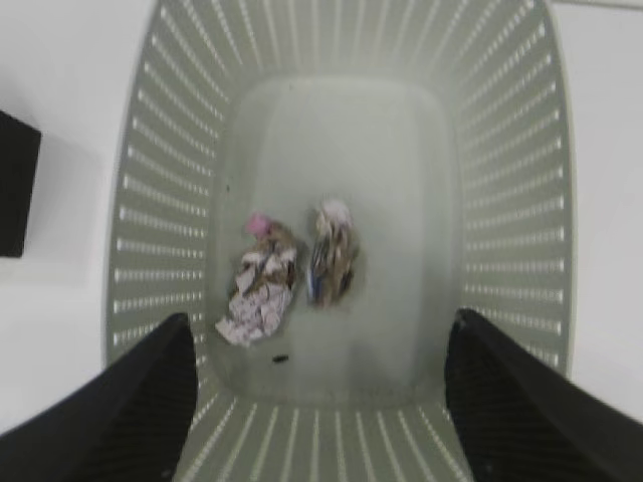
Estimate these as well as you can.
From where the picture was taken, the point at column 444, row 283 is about twenty-five centimetres away.
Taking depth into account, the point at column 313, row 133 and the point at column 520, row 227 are twelve centimetres apart.
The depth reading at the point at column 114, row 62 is twenty-seven centimetres.
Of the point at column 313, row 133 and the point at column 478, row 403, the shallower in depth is the point at column 478, row 403.
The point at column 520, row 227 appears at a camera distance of twenty centimetres.
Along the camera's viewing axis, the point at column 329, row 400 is twenty-five centimetres out.
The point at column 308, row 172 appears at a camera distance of twenty-six centimetres.
